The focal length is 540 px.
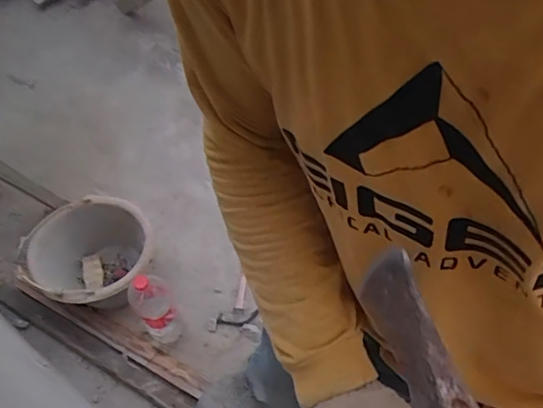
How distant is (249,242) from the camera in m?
0.46

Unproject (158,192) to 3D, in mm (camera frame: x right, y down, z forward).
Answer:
(-318, -34, 1522)

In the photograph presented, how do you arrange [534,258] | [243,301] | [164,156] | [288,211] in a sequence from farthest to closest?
[164,156] > [243,301] > [288,211] > [534,258]

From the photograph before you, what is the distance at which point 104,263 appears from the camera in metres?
1.43

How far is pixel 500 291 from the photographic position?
33.6 centimetres

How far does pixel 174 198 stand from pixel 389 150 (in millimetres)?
1270

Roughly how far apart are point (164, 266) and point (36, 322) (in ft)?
1.15

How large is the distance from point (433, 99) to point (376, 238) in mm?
135

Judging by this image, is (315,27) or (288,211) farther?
(288,211)

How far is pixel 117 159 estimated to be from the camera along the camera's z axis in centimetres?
161.8

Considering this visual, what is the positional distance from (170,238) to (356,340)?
3.552 feet

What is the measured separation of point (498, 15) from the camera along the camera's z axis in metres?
0.20

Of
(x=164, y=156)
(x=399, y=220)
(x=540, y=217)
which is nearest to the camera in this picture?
(x=540, y=217)

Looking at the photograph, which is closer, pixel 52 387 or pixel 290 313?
pixel 290 313

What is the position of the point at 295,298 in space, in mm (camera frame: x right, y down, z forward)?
(20, 79, 453)

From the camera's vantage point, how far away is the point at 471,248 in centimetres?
32.2

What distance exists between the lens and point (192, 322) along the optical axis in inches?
52.36

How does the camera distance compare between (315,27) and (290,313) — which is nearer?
(315,27)

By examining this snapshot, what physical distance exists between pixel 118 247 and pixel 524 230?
1.30m

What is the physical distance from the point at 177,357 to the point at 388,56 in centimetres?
116.3

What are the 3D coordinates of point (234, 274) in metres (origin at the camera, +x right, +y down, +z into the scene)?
(-0.094, 0.181, 1.397)

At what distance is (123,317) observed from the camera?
1348 mm

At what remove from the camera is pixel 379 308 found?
0.32 m
